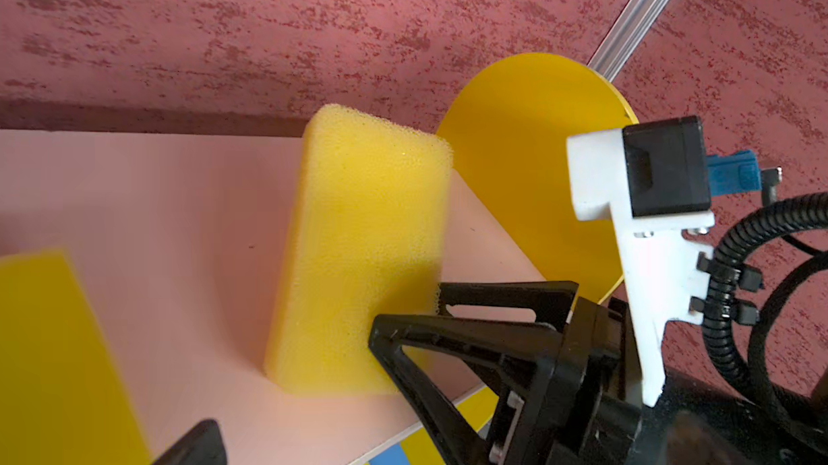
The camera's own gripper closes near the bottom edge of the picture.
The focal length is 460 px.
To be in line with the yellow sponge near <363, 253>, the fingertips should slide 0.033 meters to the left.
The forward distance from the fingertips along the gripper's pointing direction to the yellow sponge near <363, 253> is 0.097 meters.
